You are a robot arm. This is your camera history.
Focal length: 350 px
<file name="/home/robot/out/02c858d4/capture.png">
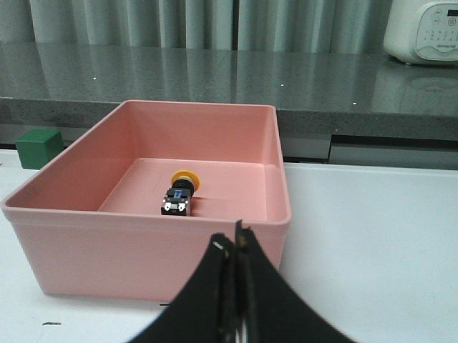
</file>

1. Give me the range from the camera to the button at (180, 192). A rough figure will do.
426 mm.
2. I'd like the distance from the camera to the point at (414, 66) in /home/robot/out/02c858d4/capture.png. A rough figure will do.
902 mm.
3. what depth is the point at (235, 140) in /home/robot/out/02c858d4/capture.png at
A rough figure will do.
572 mm.
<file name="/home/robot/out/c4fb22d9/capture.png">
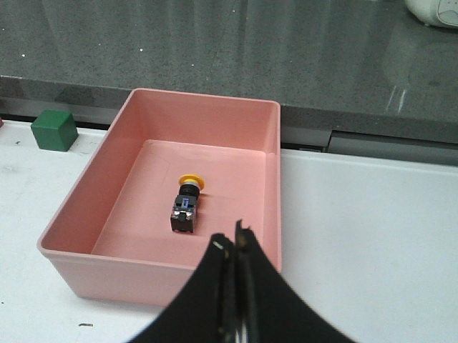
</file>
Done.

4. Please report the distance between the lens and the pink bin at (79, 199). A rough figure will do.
414 mm.
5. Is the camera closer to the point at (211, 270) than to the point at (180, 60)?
Yes.
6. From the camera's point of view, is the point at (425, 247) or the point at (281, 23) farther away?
The point at (281, 23).
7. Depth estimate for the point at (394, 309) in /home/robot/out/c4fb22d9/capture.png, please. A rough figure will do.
420 mm.
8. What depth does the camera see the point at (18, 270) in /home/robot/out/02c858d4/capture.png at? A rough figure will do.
365 mm.
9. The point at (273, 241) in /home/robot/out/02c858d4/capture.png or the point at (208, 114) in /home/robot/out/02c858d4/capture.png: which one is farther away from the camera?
The point at (208, 114) in /home/robot/out/02c858d4/capture.png.
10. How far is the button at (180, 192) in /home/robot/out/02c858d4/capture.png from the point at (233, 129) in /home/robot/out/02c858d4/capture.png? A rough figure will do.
177 mm.
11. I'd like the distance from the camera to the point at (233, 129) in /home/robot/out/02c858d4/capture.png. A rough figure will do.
564 mm.
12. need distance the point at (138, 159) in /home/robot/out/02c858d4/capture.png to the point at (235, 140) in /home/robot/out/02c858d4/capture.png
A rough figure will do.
166 mm.
